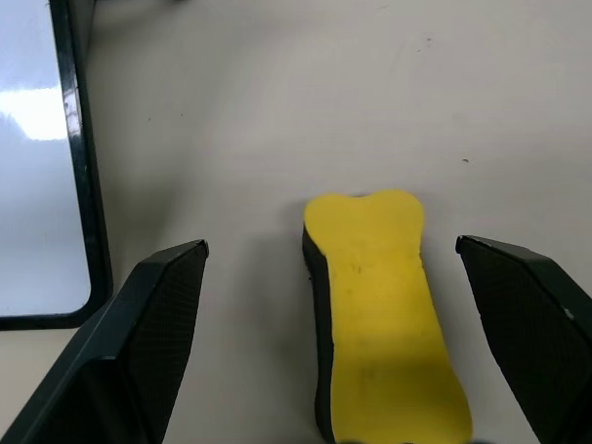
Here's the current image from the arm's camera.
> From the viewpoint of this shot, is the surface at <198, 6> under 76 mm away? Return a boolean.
false
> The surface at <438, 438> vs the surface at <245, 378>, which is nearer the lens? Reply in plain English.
The nearer one is the surface at <438, 438>.
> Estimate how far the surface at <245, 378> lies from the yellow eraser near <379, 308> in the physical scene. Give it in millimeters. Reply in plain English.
Roughly 44 mm in a straight line.
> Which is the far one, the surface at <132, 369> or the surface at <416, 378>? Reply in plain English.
the surface at <416, 378>
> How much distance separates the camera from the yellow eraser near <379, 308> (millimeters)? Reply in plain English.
That's 100 mm.
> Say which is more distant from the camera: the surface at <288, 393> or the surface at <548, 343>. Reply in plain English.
That would be the surface at <288, 393>.
